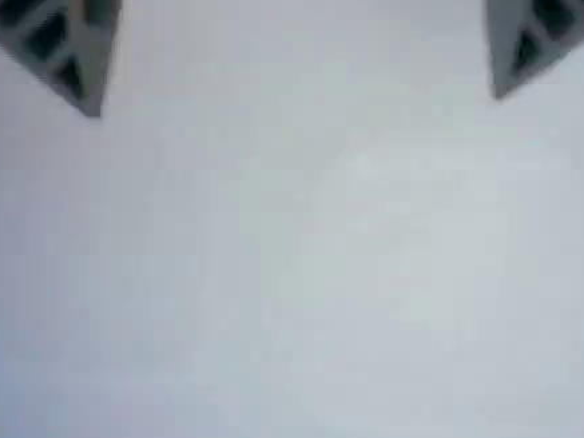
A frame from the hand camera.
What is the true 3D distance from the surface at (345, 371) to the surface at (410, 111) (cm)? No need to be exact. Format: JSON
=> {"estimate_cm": 10}
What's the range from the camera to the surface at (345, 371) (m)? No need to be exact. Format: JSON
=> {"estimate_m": 0.17}
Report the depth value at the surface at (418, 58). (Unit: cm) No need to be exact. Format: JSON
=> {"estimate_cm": 23}
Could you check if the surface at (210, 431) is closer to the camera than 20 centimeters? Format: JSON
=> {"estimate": true}
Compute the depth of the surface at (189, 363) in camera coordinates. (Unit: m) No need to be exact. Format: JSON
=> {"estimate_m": 0.17}
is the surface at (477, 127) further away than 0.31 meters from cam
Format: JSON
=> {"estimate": false}
